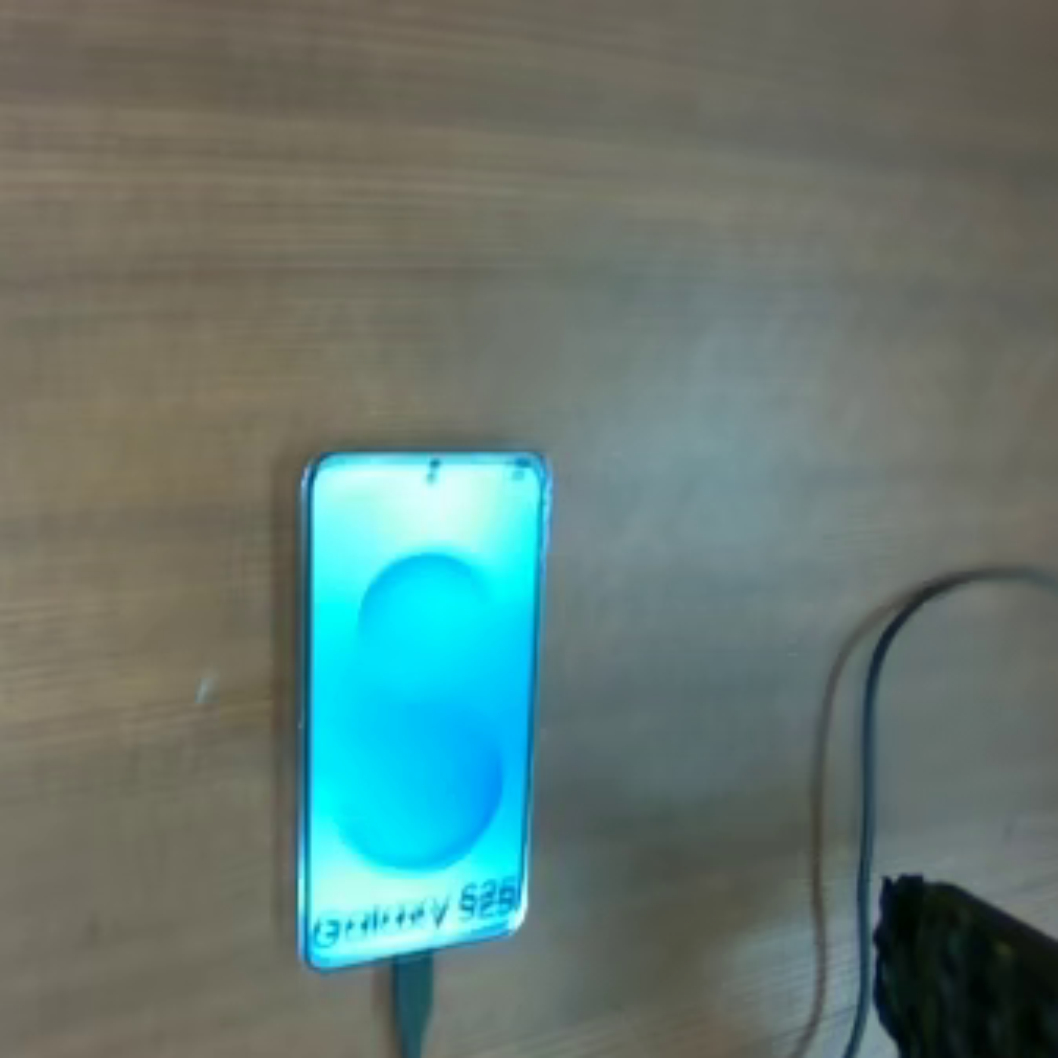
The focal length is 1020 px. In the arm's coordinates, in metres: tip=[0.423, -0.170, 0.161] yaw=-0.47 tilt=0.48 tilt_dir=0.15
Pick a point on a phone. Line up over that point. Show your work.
Phone: pixel (425, 522)
Spot straight below the gripper: (145, 584)
Gap right in the picture ≈ 0.073 m
Gap up in the picture ≈ 0.013 m
Picture right, in the arm's axes = (cos(yaw), sin(yaw)) = (cos(-0.47), sin(-0.47)) = (0.892, -0.453)
Picture up, in the arm's axes = (-sin(yaw), cos(yaw)) = (0.453, 0.892)
Move = gap right * picture right + gap up * picture up = 0.073 * (0.892, -0.453) + 0.013 * (0.453, 0.892) = (0.071, -0.021) m
New position = tip + move = (0.423, -0.170) + (0.071, -0.021) = (0.494, -0.191) m
Length of the move = sqrt(0.071^2 + (-0.021)^2) = 0.074 m
Lined up before moving (within 0.02 m)? 0.074 >= 0.02, so no
